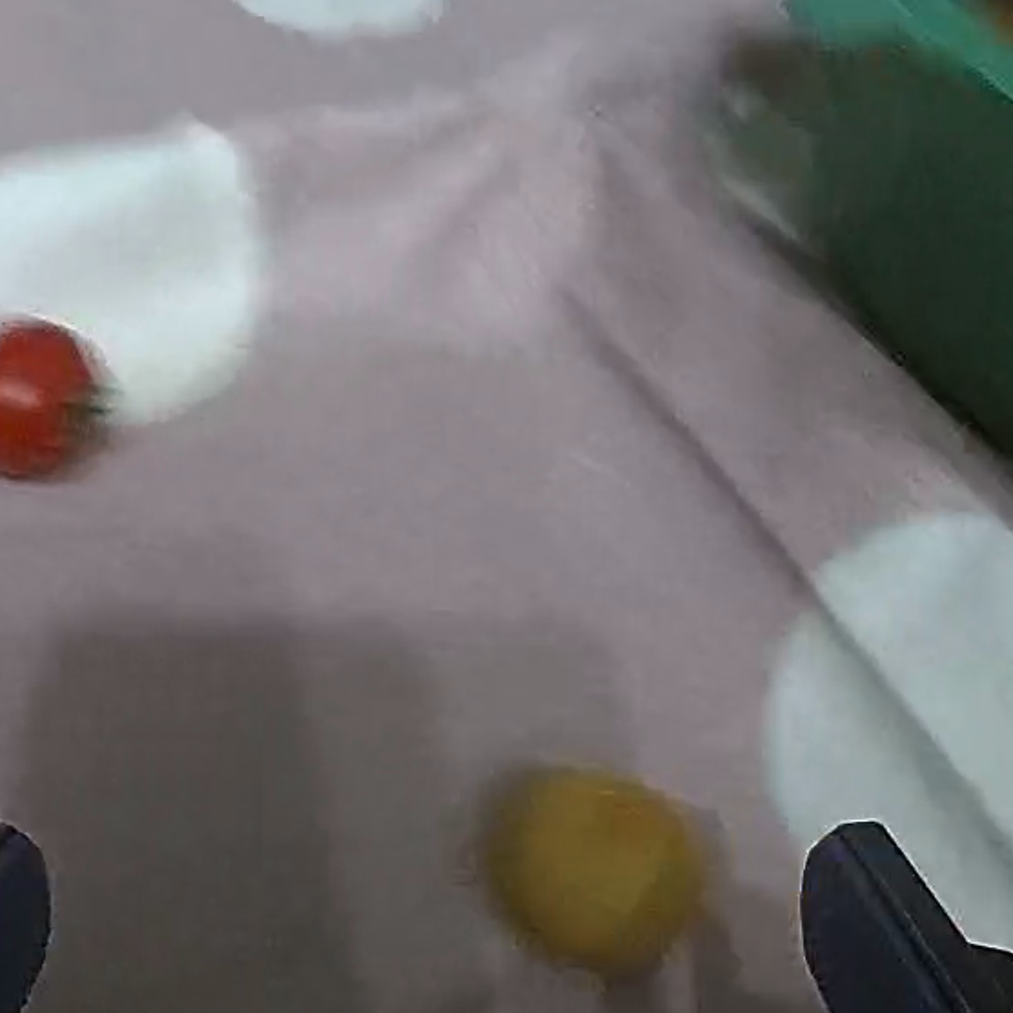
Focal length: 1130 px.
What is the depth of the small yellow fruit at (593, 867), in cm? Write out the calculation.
Real size ≈ 2.8 cm
Edge pixels: (554, 964), (631, 777)
Apparent size = √((631 − 554)² + (964 − 777)²) = 202 px
Depth = focal length × real size / apparent size = 1130 × 2.8 / 202 = 15.7 cm
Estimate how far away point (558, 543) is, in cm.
19.0
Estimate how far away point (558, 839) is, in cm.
14.6
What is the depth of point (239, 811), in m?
0.156
